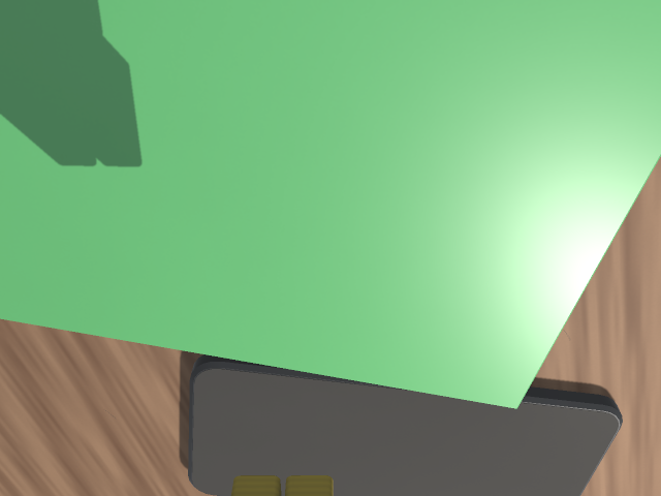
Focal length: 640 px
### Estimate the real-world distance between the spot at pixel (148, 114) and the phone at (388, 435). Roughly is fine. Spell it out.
one hundred fifty-three millimetres

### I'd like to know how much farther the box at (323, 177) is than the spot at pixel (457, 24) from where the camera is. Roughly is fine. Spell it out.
twenty-one millimetres

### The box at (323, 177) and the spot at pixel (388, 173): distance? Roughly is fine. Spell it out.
sixteen millimetres

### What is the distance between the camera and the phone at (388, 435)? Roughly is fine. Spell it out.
two hundred forty-three millimetres

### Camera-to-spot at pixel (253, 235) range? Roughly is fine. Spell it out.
one hundred sixty-seven millimetres

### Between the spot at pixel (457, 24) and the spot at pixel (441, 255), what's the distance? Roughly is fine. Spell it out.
sixty millimetres

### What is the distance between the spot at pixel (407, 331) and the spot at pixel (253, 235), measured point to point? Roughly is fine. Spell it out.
fifty-three millimetres

